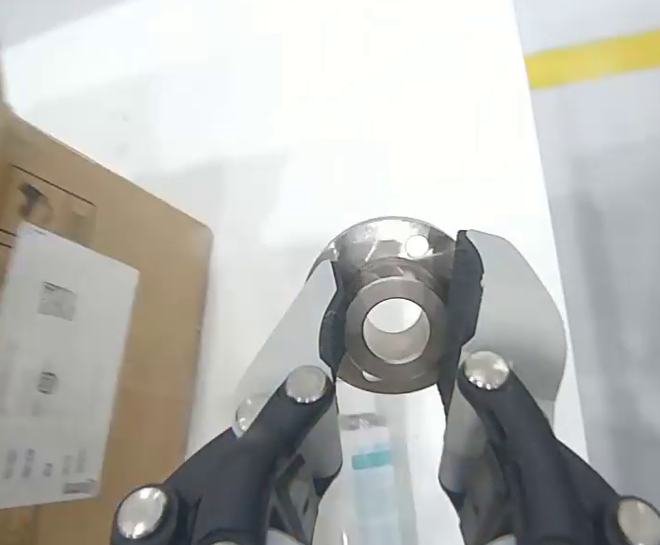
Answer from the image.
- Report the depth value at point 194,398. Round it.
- Approximately 0.34 meters.
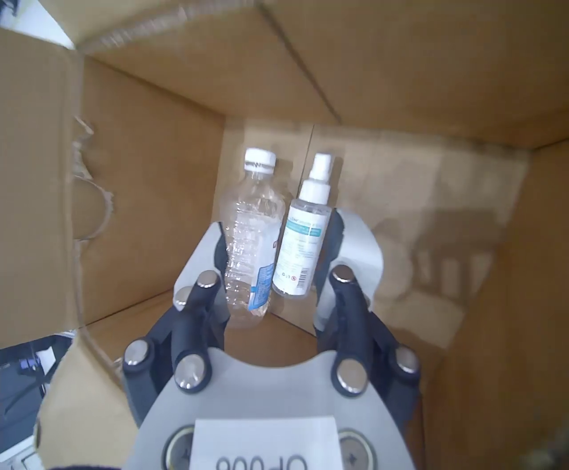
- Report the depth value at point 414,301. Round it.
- Approximately 0.18 meters.
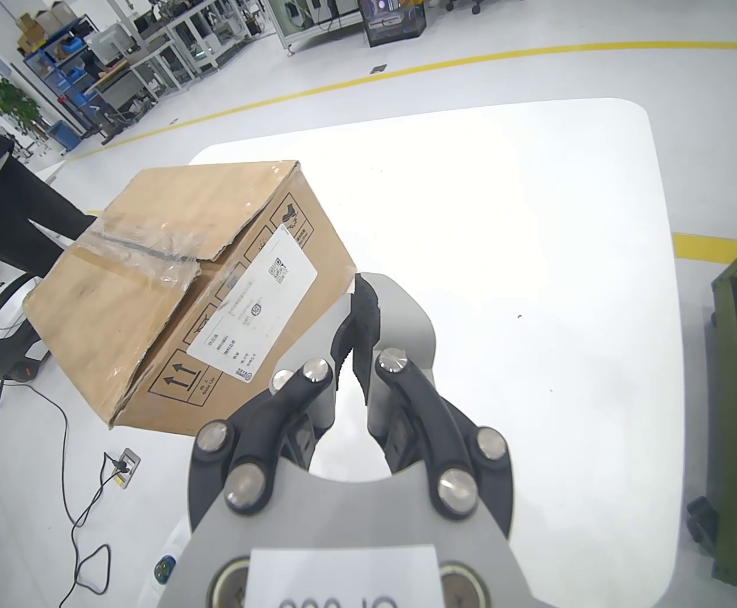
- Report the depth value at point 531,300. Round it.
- Approximately 0.28 meters.
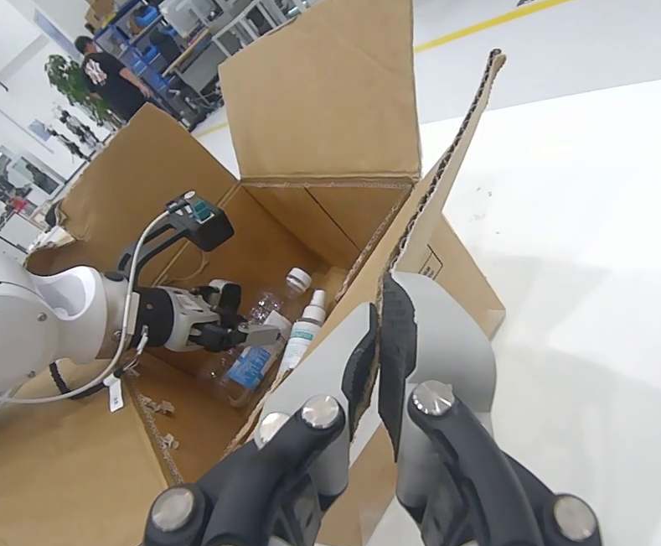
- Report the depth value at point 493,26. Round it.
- Approximately 2.12 meters.
